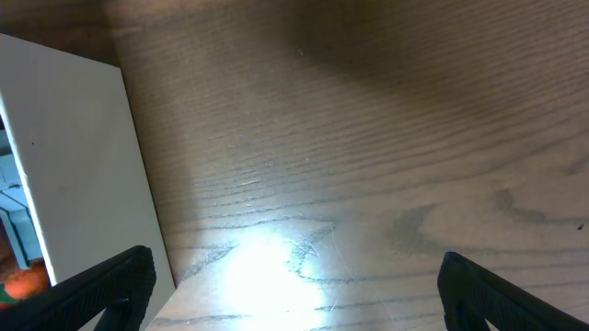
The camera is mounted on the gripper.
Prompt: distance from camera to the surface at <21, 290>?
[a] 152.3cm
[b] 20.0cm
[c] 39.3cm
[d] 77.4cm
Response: [b]

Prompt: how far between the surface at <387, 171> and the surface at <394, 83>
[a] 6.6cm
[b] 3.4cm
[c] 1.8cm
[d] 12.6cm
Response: [a]

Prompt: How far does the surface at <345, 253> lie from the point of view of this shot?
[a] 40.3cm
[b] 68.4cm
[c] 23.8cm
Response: [c]

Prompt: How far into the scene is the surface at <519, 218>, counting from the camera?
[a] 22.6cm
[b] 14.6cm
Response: [a]

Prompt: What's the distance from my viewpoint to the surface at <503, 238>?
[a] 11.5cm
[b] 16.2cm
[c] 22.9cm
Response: [c]

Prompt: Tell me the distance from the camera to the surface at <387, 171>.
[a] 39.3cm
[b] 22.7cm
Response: [b]

